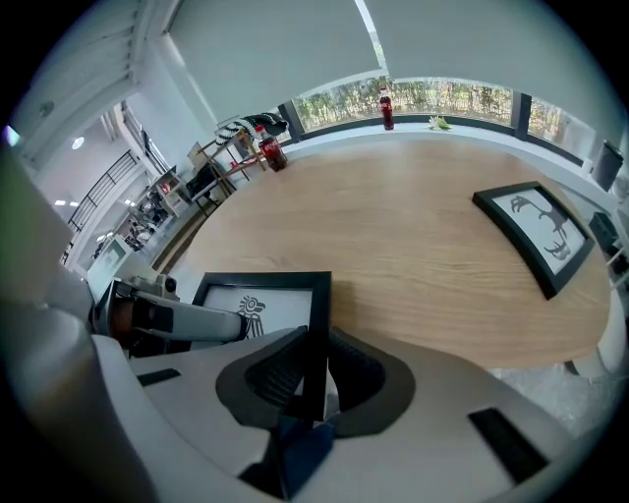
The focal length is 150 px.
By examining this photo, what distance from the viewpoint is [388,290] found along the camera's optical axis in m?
0.12

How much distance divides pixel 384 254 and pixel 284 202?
230 mm

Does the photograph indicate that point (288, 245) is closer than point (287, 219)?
Yes

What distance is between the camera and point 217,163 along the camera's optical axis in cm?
152.0

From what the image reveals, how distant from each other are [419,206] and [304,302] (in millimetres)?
185

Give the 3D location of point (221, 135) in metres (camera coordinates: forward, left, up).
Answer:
(0.754, 0.667, 0.831)

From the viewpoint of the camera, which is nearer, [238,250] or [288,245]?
[288,245]

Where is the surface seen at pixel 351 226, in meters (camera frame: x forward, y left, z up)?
(0.187, -0.043, 0.036)

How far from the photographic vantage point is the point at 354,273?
0.478ft

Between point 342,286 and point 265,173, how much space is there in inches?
22.57

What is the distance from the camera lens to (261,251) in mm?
219

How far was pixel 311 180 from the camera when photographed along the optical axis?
32.3 centimetres

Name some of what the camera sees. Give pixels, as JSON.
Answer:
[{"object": "red bottle", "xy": [384, 110]}]

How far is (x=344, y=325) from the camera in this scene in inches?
4.66

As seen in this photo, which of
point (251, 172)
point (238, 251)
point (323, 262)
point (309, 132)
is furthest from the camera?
point (251, 172)

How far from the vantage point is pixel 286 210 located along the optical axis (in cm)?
27.1

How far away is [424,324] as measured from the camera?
9.6 cm

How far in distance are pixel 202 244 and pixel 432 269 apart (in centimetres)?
46.8
